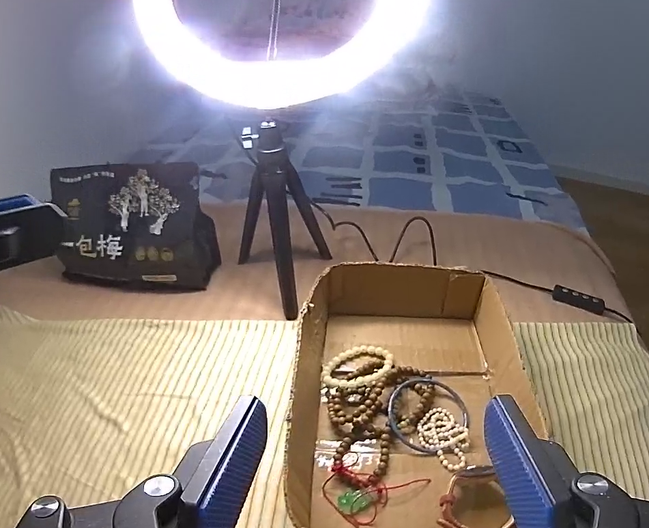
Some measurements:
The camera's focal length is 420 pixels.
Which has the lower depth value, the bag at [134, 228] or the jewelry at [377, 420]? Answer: The jewelry
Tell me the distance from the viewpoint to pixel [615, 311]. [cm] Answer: 42.2 centimeters
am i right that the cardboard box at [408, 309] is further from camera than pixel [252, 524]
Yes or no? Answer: Yes
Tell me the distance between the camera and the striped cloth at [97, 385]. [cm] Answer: 37.0 centimeters
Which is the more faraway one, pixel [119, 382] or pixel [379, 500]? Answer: Pixel [119, 382]
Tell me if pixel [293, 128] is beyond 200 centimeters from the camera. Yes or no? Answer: No
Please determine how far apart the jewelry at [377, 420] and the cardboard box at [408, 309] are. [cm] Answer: 13.2 centimeters
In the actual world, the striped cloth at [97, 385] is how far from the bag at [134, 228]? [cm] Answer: 18.8 centimeters
